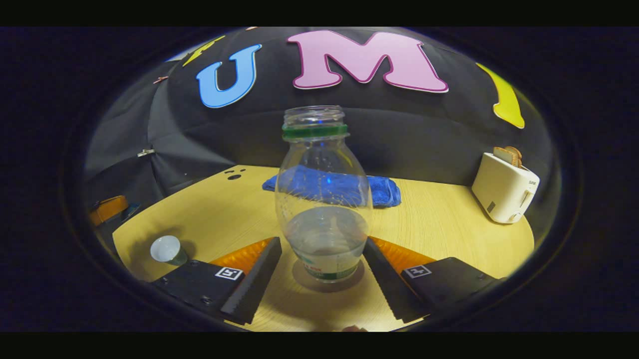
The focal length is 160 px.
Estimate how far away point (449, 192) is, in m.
0.361
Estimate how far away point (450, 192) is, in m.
0.358
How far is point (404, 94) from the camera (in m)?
0.285
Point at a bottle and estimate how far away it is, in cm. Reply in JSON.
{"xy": [322, 188], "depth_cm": 8.4}
